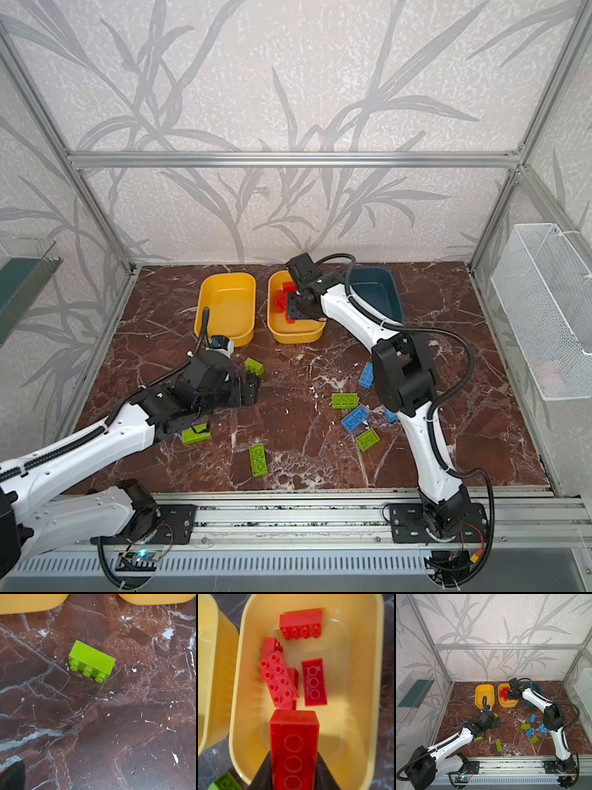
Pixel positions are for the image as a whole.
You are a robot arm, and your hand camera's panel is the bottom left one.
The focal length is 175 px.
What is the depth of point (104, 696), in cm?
21.5
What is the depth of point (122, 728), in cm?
21.1
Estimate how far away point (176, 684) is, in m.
0.24
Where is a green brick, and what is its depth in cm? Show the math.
Location: (91, 663)
Edges: (70, 653), (111, 672)
Size in pixels = √((111 - 70)² + (672 - 653)²) = 45 px
True size ≈ 4.8 cm
Depth = focal length · true size / size in pixels = 175 · 4.8 / 45 = 18.7 cm
